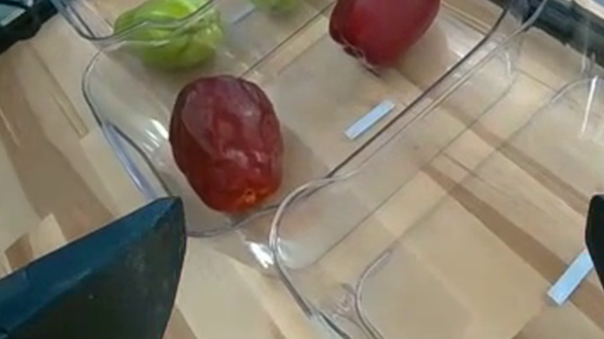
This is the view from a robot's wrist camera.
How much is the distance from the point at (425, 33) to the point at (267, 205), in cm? 17.9
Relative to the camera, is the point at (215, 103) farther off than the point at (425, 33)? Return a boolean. False
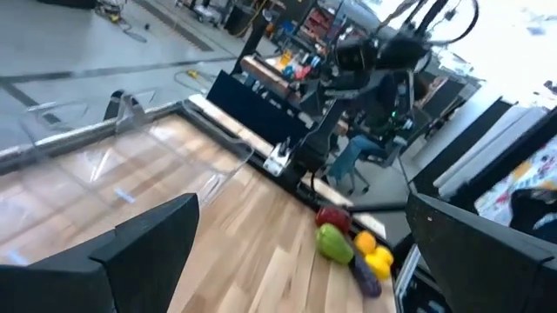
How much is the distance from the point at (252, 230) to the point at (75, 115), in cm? 37.5
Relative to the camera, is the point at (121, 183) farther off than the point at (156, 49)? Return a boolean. False
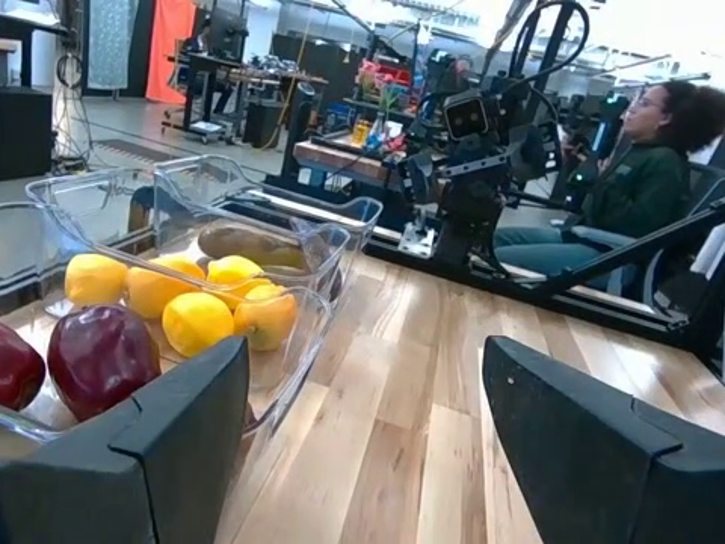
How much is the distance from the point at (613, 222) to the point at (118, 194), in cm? 195.4
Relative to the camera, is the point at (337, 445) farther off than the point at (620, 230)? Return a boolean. False
